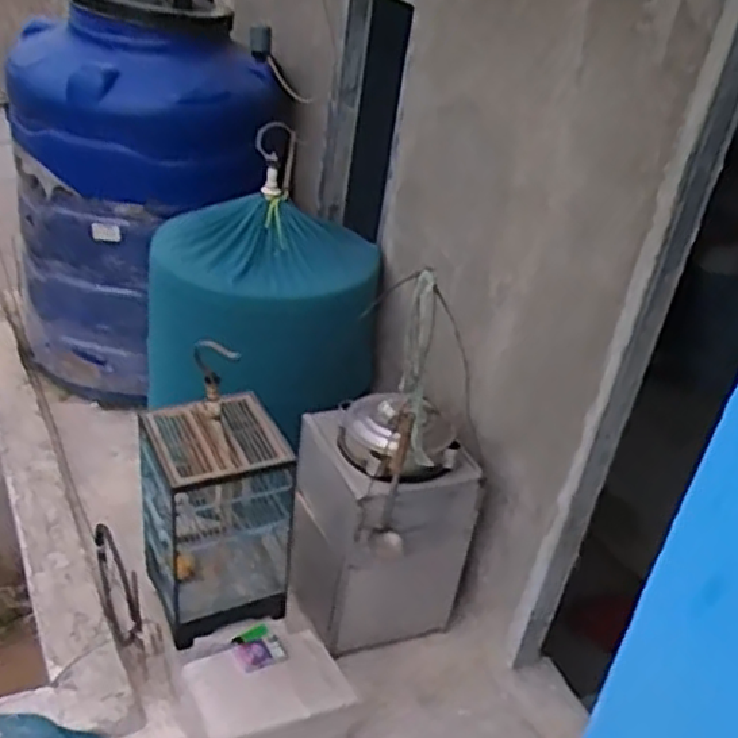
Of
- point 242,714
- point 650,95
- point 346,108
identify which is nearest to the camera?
point 650,95

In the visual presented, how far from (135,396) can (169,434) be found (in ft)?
2.88

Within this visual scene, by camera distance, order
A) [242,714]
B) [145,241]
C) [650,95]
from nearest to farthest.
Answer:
1. [650,95]
2. [242,714]
3. [145,241]

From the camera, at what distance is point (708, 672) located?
0.58 metres

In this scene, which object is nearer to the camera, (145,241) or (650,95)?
(650,95)

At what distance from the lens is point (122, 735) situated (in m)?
1.68

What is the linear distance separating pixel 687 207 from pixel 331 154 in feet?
4.48

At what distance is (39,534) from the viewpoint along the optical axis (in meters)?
2.06

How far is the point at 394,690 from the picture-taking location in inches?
71.25

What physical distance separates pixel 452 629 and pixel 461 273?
0.81 meters

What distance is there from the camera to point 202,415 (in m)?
1.69

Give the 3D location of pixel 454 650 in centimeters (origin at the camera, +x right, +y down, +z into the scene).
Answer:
(19.2, 63.1, 201.4)

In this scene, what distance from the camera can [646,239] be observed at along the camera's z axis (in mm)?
1489

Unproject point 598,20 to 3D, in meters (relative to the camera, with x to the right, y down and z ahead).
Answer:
(0.418, -0.636, 1.644)

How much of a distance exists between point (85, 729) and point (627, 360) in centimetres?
121.2

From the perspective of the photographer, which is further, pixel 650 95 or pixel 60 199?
pixel 60 199

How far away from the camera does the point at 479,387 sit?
79.05 inches

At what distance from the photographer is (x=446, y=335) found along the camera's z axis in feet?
5.99

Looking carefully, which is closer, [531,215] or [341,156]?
[531,215]

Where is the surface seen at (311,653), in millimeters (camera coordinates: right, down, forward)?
(-115, 570, 1792)

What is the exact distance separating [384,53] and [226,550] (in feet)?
4.85

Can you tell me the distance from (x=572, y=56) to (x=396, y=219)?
0.68 m

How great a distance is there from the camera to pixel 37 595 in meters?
1.90
